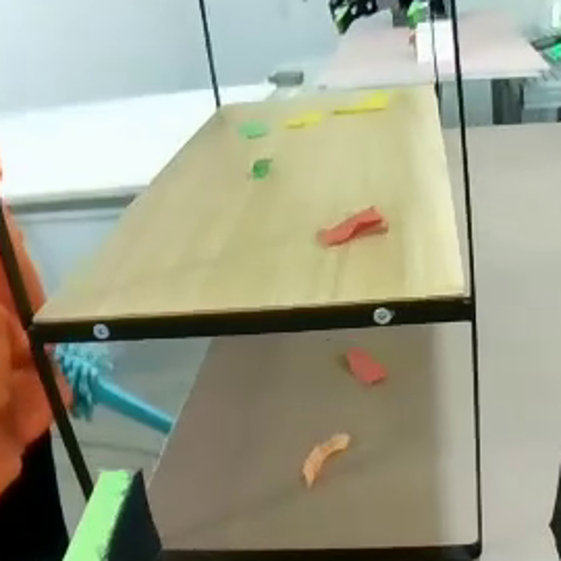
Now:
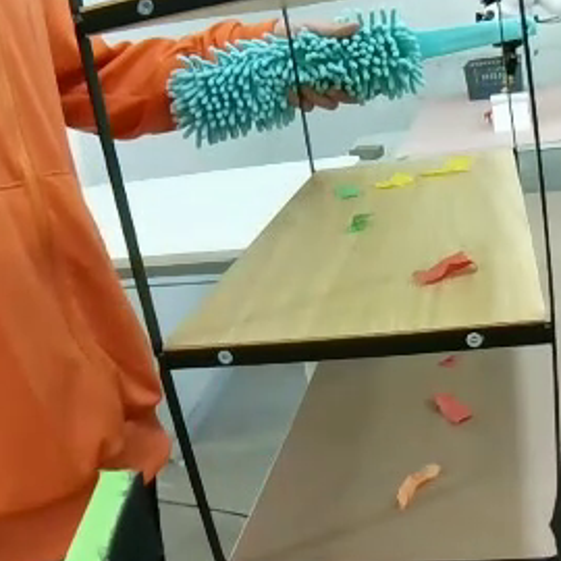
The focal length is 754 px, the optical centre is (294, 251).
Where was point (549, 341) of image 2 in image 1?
[467, 317]
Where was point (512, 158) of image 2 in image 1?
[432, 96]
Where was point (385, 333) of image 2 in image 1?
[281, 307]
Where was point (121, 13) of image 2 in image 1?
out of view
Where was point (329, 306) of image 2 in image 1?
[220, 271]
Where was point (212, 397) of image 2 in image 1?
hidden
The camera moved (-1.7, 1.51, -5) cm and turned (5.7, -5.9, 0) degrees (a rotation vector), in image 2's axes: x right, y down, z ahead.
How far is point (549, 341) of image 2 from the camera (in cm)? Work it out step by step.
Same point in image 1: (467, 317)
Lens distortion: too large to triangulate
Estimated depth ≈ 34.3 cm
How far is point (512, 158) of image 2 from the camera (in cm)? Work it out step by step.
Same point in image 1: (432, 96)
Lens distortion: too large to triangulate
Estimated depth ≈ 64.7 cm
